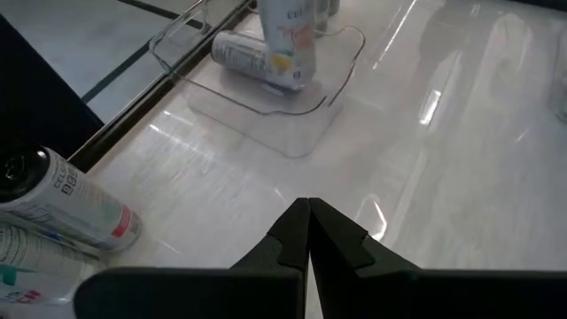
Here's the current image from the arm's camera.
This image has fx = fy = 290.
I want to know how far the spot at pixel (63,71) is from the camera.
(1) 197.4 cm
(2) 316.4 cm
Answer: 1
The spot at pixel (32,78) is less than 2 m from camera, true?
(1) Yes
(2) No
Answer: 1
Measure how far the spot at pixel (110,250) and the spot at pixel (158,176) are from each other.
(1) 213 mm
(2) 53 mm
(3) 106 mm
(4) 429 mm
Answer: 3
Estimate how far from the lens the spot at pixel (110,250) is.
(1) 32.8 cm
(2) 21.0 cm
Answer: 1
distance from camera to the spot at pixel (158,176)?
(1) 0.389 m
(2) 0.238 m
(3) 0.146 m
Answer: 1
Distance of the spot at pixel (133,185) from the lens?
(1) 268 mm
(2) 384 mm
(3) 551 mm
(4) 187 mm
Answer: 2
